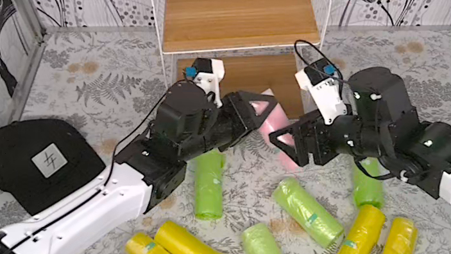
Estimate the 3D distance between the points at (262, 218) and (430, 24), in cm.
72.2
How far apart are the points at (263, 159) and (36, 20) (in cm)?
70.4
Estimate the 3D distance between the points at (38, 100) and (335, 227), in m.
0.720
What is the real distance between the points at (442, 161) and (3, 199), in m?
0.826
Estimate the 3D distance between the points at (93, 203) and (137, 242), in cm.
34.7
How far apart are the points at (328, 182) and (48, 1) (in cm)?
82.3
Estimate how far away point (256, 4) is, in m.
0.936
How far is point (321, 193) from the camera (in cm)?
94.4
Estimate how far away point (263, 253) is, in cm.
84.0
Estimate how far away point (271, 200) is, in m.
0.931
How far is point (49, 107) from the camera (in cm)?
108.9
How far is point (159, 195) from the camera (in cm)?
61.0
